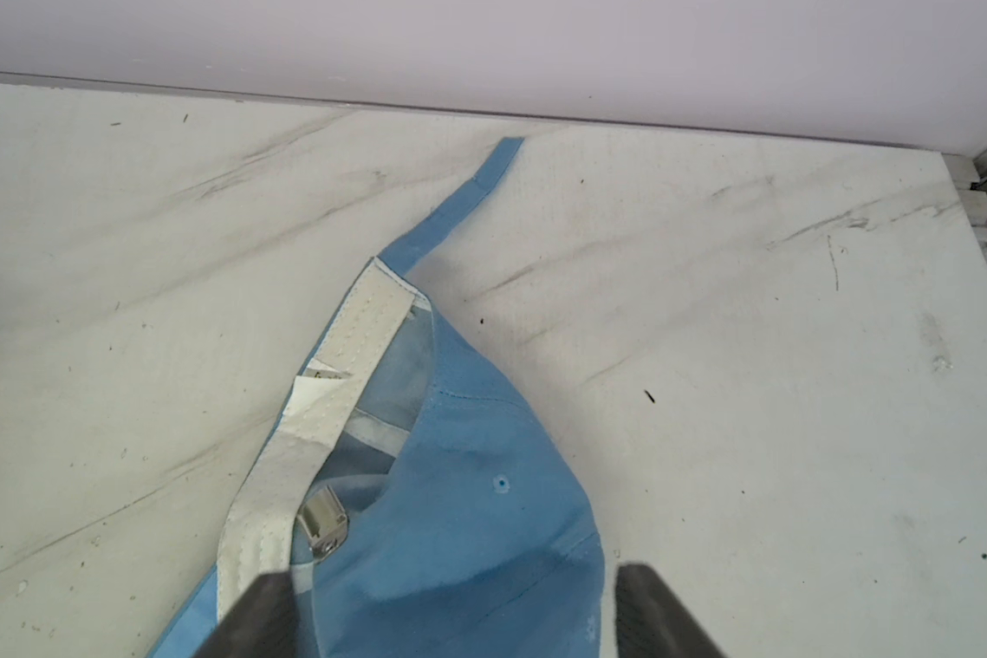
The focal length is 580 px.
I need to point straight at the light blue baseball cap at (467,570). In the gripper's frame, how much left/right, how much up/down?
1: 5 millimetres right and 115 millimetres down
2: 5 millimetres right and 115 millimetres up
1: 5 millimetres right and 115 millimetres down
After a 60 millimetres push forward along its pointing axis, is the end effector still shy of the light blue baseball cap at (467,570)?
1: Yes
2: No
1: Yes
